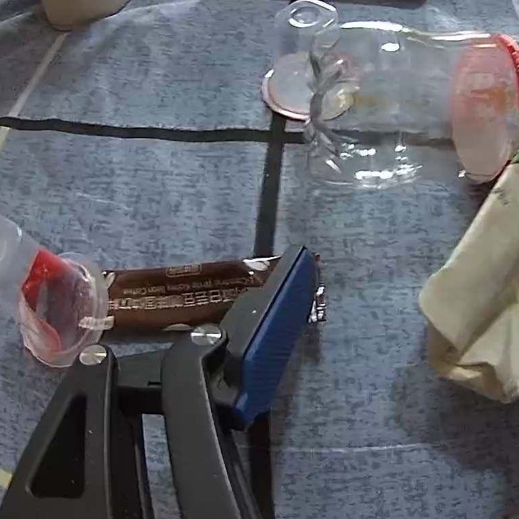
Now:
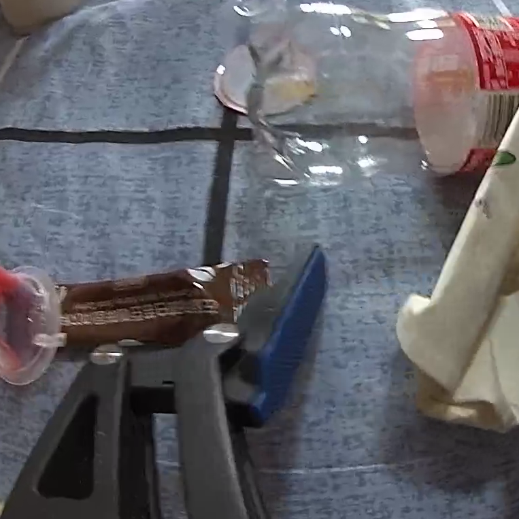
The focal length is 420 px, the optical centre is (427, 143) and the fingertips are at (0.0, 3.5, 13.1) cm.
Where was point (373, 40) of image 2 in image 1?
[413, 56]
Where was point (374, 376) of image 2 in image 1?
[413, 361]
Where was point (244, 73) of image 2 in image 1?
[292, 81]
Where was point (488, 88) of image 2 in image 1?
out of view
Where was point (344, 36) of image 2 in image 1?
[390, 51]
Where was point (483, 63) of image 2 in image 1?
out of view
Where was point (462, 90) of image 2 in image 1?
[497, 106]
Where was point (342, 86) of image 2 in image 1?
[384, 97]
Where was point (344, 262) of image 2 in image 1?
[388, 258]
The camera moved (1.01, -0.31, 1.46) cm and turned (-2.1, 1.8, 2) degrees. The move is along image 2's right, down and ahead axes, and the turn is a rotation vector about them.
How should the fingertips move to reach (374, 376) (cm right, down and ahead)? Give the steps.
In image 1: (413, 361)
Lens distortion: too large to triangulate
Depth: about 11.1 cm
Right of the camera: about -1.6 cm
Down from the camera: about 6.9 cm
From the fingertips = (right, down, depth) - fingertips = (-1.6, 6.9, 11.1) - (0.0, 3.5, 13.1) = (-1.6, 3.4, -2.0) cm
Between the fingers? no
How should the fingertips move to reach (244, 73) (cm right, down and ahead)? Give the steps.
In image 1: (292, 81)
Lens distortion: too large to triangulate
Depth: about 17.6 cm
Right of the camera: about -8.3 cm
Down from the camera: about -3.2 cm
From the fingertips = (right, down, depth) - fingertips = (-8.3, -3.2, 17.6) - (0.0, 3.5, 13.1) = (-8.3, -6.7, 4.5) cm
Between the fingers? no
